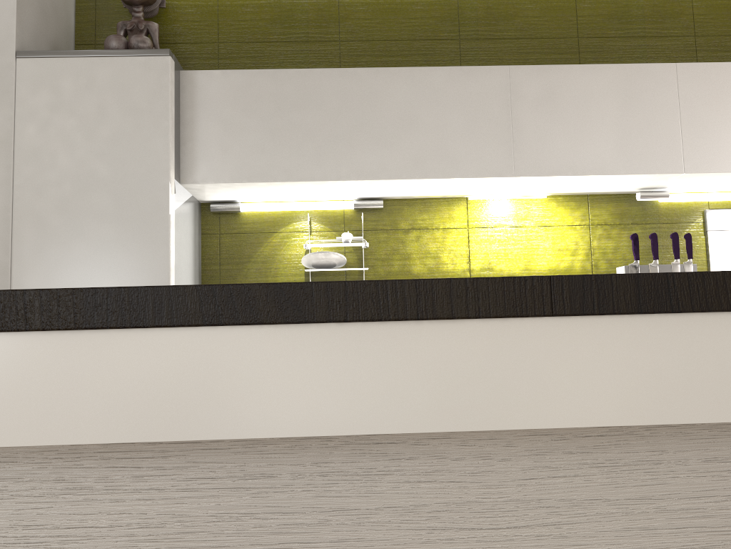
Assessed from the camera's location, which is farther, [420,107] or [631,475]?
[420,107]

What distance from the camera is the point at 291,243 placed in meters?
2.65

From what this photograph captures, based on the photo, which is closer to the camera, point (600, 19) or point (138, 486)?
point (138, 486)

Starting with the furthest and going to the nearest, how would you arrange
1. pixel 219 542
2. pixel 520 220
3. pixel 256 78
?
pixel 520 220, pixel 256 78, pixel 219 542

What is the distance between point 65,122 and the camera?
2194mm

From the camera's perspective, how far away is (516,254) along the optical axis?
2670 millimetres

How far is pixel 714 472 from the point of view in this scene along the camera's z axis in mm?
1011

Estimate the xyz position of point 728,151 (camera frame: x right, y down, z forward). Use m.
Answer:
(1.37, -0.47, 2.39)

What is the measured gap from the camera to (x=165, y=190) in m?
2.18

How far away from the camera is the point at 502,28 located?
2.76 metres

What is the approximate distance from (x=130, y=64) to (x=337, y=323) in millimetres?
1800

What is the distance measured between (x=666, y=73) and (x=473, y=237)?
96 centimetres

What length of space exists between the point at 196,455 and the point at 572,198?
7.05 feet

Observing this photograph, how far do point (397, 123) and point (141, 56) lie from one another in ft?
3.08

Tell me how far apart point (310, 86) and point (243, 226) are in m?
0.65

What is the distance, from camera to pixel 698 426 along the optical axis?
102cm

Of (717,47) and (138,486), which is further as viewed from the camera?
(717,47)

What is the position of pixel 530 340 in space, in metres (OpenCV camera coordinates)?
(0.21, 0.09, 0.82)

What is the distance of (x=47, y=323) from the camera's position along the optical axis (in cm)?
80

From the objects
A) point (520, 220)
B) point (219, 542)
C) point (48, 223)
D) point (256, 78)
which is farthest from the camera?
point (520, 220)

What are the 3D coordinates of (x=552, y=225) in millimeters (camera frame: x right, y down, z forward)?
(792, -208, 2687)

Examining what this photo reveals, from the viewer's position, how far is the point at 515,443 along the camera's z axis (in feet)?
3.30

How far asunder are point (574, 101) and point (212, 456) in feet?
6.49
